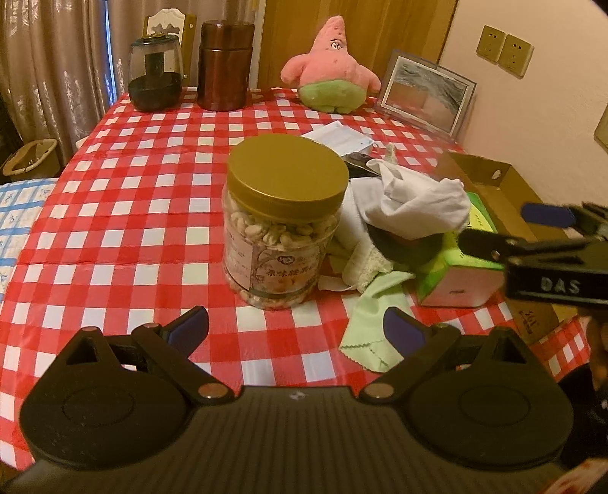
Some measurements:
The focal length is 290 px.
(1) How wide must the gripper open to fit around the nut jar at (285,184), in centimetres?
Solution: 8.8 cm
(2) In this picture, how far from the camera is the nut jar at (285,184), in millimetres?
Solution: 191 mm
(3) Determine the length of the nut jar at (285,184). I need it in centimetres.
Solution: 16.2 cm
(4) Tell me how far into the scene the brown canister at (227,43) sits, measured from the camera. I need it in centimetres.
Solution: 44.5 cm
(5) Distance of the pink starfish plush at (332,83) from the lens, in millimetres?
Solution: 526 mm
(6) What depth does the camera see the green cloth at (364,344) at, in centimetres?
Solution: 25.0 cm
